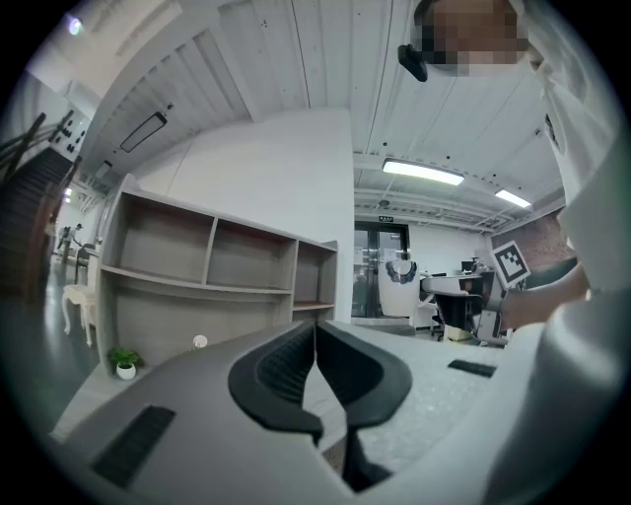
Distance of the spot at pixel (286, 137) from the lens? (in m) Answer in JSON.
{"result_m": 1.18}

How far would I have to move to get from the spot at pixel (369, 290) to the spot at pixel (437, 152) in a straight line? (in m) Answer in JSON.
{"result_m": 3.18}

what is distance of the spot at pixel (437, 152) to the camera
(in m) Answer in JSON.
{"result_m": 1.60}

Who is nearer to the camera, the spot at pixel (369, 290) or the spot at pixel (234, 167)? Answer in JSON.
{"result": "spot at pixel (234, 167)"}

depth from camera for the spot at pixel (380, 134)
(in m) Answer in JSON.
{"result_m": 1.56}

What's the camera depth reading for the spot at pixel (452, 233)? (in m) Answer in JSON.
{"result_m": 3.50}

Estimate the real-world distance between the spot at pixel (286, 137) and the spot at pixel (380, 134). (in m) Answer in JSON.
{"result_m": 1.27}

Can you estimate how far the spot at pixel (234, 167) is from the spot at pixel (452, 233)? (in m) Answer in JSON.
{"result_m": 5.36}

